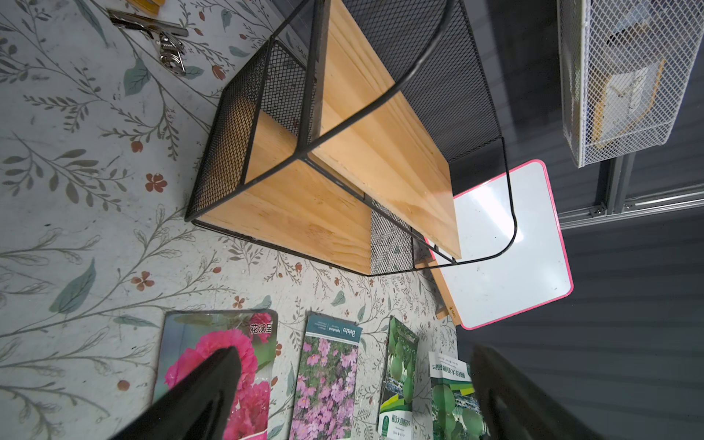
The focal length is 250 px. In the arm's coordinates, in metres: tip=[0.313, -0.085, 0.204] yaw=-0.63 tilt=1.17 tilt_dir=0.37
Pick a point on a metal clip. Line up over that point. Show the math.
Metal clip: at (168, 50)
Spot straight below the gripper: (168, 347)
Offset right in the image ≈ -0.071 m
Offset up in the image ≈ 0.253 m
Image right, in the arm's axes = (cos(yaw), sin(yaw)) = (cos(-0.63), sin(-0.63)) = (0.808, -0.589)
Image up, in the arm's axes = (-sin(yaw), cos(yaw)) = (0.589, 0.808)
Move = offset right · image right + offset up · image up = -0.071 · (0.808, -0.589) + 0.253 · (0.589, 0.808) = (0.092, 0.246) m
Goal = tip + move = (0.313, -0.085) + (0.092, 0.246) = (0.405, 0.161) m
Distance to move = √(0.092² + 0.246²) = 0.263 m
Lined up to begin with (within 0.02 m)? 0.263 ≥ 0.02, so no
